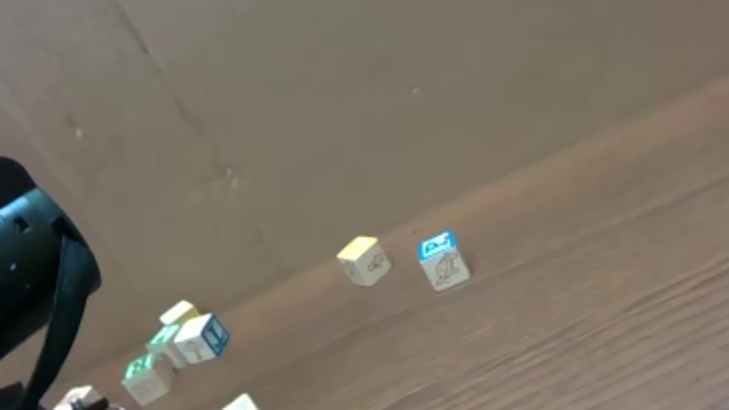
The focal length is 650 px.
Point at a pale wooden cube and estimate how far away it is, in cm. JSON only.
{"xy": [147, 376], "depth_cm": 55.7}
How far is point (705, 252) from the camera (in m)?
0.40
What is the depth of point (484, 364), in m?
0.41
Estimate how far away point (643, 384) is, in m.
0.33
